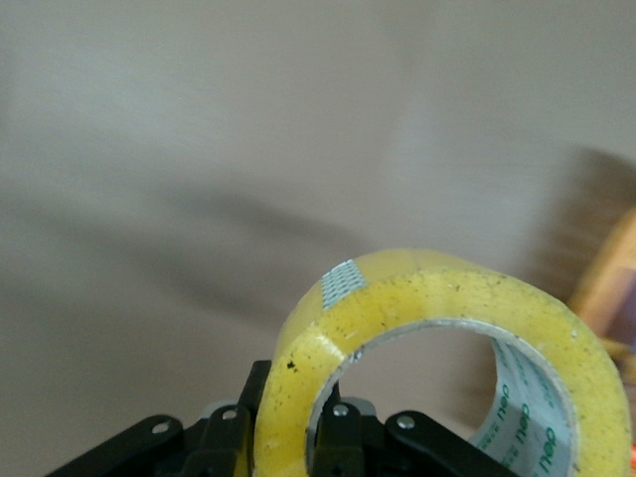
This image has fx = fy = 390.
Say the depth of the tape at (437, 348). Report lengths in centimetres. 37.6 centimetres
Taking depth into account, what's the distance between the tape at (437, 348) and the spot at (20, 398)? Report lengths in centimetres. 45.0 centimetres
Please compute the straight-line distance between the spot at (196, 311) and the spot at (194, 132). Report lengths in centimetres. 17.9 centimetres
